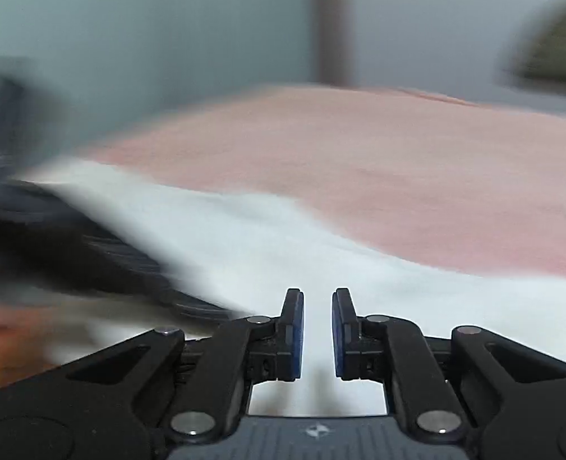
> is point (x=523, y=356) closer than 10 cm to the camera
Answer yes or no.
yes
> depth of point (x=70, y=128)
About 99 cm from the camera.
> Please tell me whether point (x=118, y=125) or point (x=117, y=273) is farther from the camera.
Point (x=118, y=125) is deeper.
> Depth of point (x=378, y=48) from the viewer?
I'd say 167 cm.
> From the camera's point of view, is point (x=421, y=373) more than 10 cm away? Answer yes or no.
no
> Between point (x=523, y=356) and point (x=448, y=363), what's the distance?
They're about 2 cm apart.
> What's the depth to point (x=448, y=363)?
About 9 cm from the camera.
